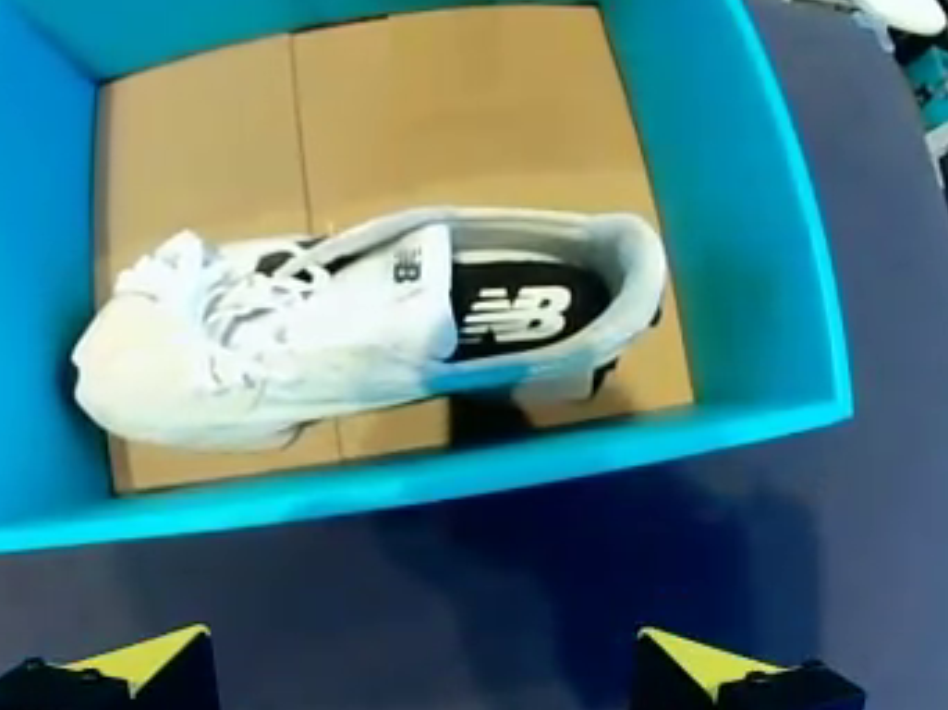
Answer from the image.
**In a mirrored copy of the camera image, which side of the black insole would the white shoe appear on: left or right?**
Right.

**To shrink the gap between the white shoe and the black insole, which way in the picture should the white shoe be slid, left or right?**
Right.

